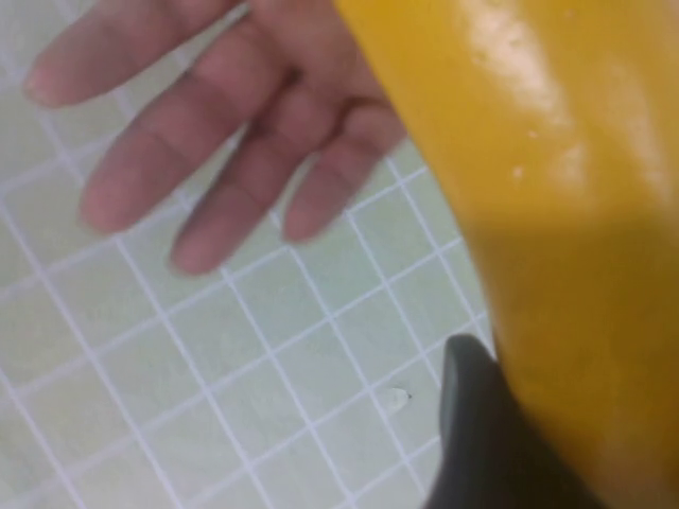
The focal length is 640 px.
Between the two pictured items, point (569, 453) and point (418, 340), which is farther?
point (418, 340)

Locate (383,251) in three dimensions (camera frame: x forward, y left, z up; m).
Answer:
(0.372, -0.031, 0.006)

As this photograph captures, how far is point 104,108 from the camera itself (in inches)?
12.71

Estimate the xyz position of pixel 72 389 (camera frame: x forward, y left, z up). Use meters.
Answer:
(0.309, 0.124, -0.062)

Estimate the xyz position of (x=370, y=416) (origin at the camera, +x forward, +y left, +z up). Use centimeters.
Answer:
(36.3, -2.3, -8.8)

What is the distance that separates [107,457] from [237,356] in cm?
7.8

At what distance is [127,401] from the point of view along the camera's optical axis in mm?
317

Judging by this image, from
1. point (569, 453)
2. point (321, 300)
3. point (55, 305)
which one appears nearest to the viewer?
point (569, 453)

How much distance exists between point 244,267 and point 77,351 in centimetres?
9.1

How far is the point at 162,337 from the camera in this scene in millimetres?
325

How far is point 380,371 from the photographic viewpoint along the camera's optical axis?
0.367m

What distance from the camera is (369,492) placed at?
14.21 inches

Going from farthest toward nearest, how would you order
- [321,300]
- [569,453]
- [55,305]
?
[321,300] > [55,305] > [569,453]

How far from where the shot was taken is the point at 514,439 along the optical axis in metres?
0.080

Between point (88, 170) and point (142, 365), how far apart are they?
101mm

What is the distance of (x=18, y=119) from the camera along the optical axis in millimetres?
309

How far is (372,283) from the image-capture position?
36.8 centimetres

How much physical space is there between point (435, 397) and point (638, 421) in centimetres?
30.5

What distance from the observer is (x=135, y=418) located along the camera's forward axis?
0.318 meters

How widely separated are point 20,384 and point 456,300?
24.0 centimetres

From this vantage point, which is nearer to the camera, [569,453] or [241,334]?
[569,453]

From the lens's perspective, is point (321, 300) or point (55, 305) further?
point (321, 300)

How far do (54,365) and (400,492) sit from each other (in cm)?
20.0
